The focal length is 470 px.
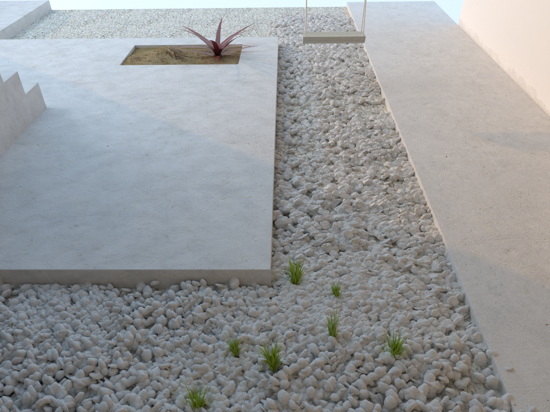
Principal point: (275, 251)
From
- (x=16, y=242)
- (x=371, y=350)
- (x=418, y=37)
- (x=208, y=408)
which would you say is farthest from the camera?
(x=418, y=37)

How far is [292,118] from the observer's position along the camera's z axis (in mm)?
3398

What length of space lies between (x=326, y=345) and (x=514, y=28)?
11.2ft

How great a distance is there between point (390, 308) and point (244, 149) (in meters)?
1.42

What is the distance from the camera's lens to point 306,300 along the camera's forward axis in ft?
6.56

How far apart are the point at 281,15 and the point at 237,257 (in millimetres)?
4515

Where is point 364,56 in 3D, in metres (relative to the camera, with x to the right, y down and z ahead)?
(0.83, -1.81, 4.41)

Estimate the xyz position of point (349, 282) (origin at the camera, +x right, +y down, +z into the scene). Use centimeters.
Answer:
(33, 14, 209)

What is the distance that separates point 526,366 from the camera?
1719 millimetres

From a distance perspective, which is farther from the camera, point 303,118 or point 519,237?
point 303,118

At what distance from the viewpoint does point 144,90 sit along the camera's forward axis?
3.61 metres

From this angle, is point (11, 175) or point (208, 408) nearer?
point (208, 408)

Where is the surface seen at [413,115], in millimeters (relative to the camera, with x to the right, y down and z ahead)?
(982, -961, 3354)

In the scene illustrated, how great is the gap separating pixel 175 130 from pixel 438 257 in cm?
184

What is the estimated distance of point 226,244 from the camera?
85.9 inches

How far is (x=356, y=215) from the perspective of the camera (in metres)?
2.45

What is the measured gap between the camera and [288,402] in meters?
1.61

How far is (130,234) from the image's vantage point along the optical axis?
225cm

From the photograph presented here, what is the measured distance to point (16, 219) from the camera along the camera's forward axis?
2357 millimetres

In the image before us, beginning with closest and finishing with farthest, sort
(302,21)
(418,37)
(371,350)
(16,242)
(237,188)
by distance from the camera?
(371,350)
(16,242)
(237,188)
(418,37)
(302,21)

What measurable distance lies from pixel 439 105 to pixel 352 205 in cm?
146

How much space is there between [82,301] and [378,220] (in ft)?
4.79
